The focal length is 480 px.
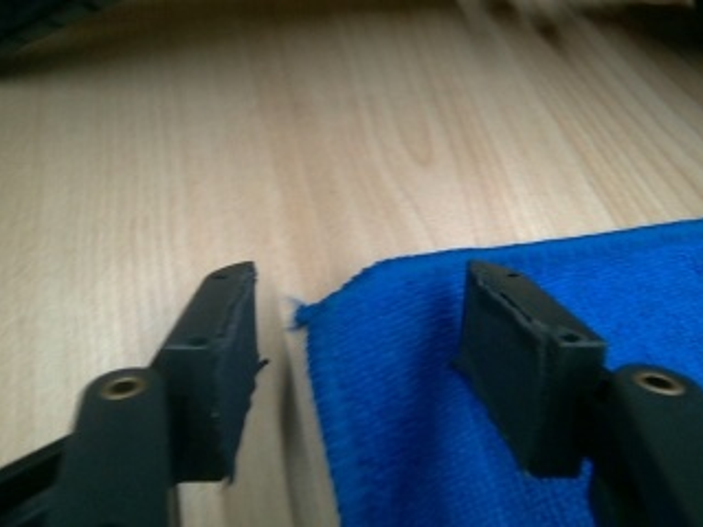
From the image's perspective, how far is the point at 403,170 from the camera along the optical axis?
0.138 metres

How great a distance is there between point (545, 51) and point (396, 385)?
0.141 meters

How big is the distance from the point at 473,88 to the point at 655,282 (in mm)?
79

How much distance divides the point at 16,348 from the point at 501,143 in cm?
14.0

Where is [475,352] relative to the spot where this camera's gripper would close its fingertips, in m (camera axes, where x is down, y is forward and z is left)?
(0.010, -0.025, -0.021)

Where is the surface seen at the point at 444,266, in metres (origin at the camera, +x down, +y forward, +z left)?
(0.001, 0.104, -0.020)

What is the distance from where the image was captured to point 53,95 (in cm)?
13.2

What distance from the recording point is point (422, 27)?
169mm

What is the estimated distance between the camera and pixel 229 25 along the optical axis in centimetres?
15.6

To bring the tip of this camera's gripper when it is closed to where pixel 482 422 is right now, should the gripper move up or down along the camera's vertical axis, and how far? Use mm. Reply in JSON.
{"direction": "down", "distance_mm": 23}

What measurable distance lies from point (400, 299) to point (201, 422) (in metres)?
0.047

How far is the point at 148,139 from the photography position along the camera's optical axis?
130mm

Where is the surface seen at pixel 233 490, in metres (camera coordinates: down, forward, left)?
(0.046, 0.094, 0.024)

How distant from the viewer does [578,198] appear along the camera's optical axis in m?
0.143

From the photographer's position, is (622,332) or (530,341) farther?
(622,332)

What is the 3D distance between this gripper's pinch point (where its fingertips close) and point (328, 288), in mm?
9

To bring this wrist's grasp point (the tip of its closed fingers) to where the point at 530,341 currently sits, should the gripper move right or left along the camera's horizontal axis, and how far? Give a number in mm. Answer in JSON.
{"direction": "right", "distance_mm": 25}

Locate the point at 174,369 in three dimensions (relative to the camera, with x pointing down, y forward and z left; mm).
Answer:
(15, 64, 24)

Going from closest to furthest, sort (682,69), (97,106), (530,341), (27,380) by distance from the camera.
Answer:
(530,341) < (27,380) < (97,106) < (682,69)

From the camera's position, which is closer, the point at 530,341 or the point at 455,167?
the point at 530,341

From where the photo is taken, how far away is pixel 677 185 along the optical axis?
0.495 ft

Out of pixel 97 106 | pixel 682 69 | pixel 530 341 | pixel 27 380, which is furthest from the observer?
pixel 682 69

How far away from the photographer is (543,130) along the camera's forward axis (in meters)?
0.154

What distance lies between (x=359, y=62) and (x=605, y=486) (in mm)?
136

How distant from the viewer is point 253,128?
0.137 meters

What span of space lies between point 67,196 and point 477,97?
12.5 centimetres

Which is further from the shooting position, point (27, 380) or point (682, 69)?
point (682, 69)
